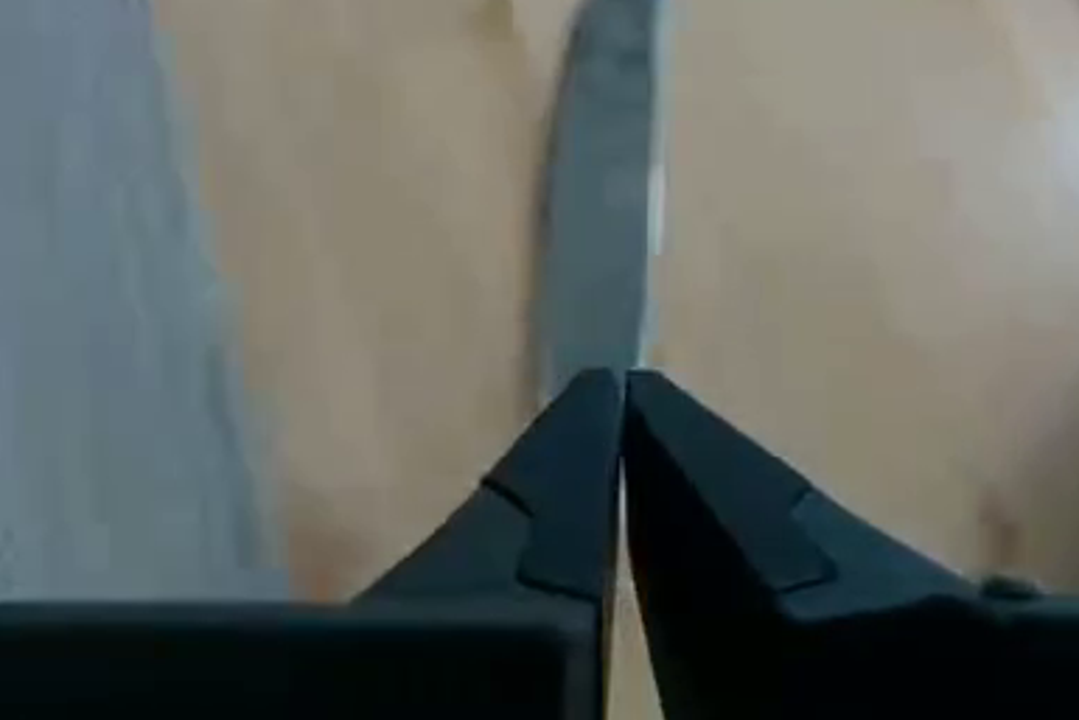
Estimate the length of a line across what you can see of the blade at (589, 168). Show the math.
Physical size ≈ 2.2 cm
Opposite edges: (547, 165), (659, 174)
Size in pixels = √((659 - 547)² + (174 - 165)²) = 112 px
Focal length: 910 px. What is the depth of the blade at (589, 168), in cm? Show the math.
Depth = focal length · physical size / size in pixels = 910 · 2.2 / 112 = 17.9 cm
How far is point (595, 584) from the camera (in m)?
0.061
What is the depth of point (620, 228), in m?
0.177
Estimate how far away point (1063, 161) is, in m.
0.195
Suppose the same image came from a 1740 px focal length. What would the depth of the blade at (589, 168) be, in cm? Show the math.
Depth = focal length · physical size / size in pixels = 1740 · 2.2 / 112 = 34.2 cm
